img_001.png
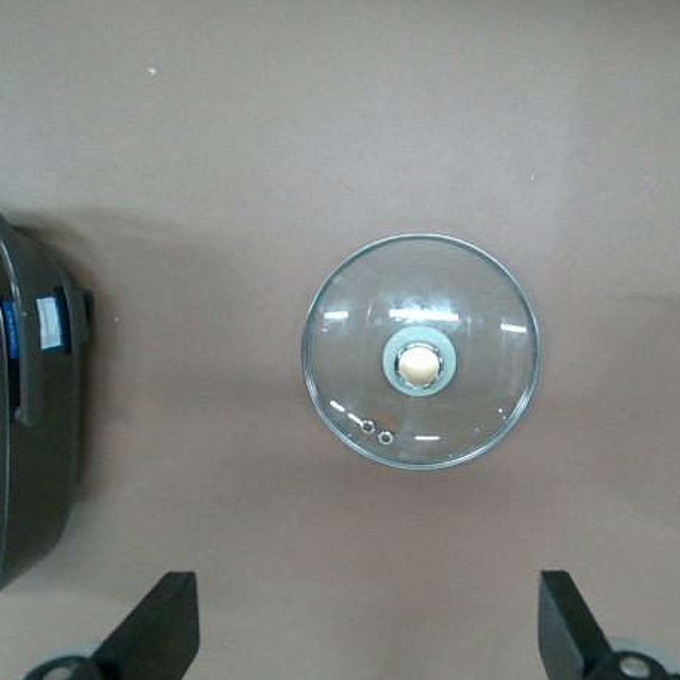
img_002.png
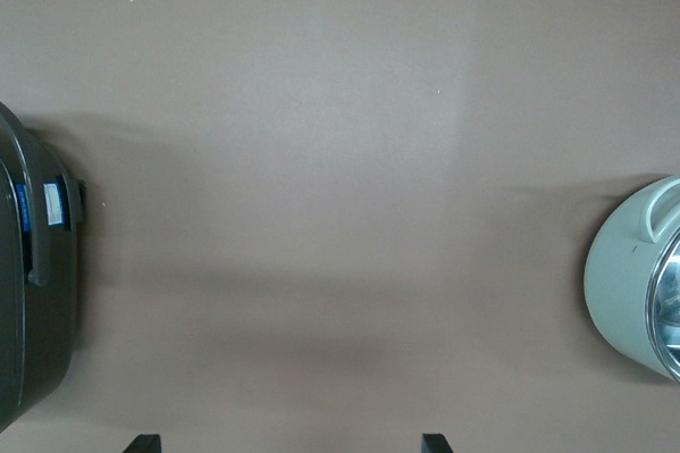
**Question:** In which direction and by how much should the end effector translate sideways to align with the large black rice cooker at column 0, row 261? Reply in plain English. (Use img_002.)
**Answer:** The lateral offset of the large black rice cooker at column 0, row 261 from the gripper fingertips is 29.0 centimeters left.

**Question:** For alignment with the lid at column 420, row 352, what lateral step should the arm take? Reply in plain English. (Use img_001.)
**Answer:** Laterally, the lid at column 420, row 352 lies away from the gripper tips by 2.2 centimeters right.

